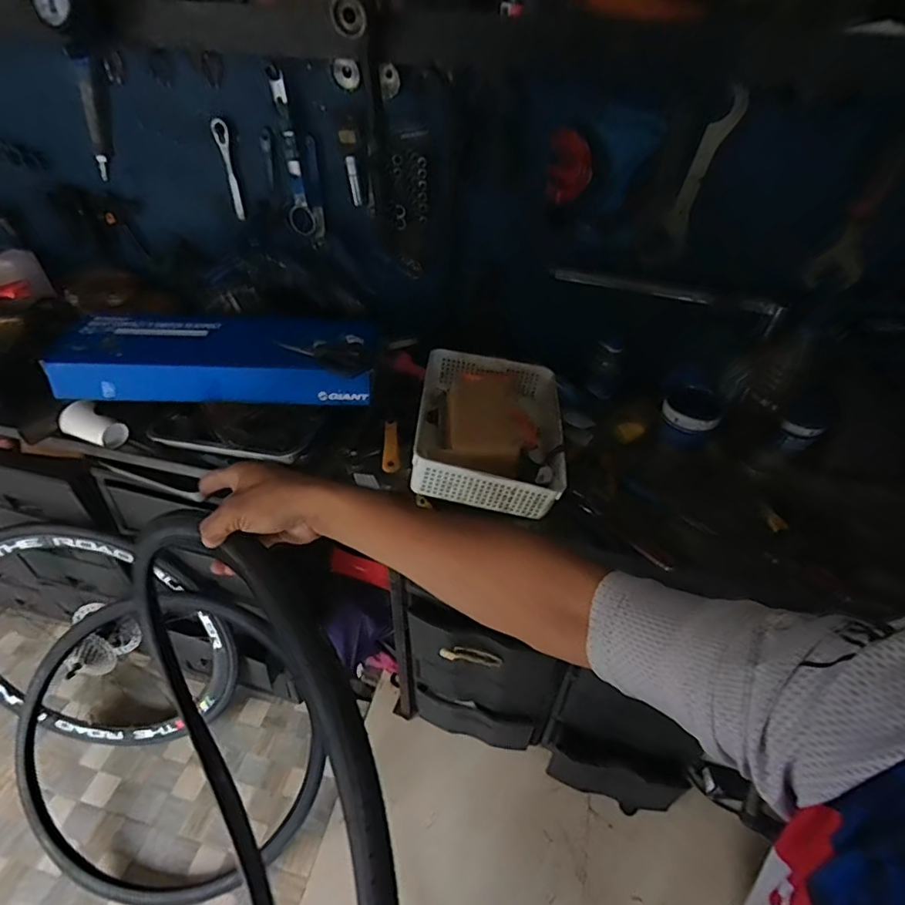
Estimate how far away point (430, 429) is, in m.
0.927
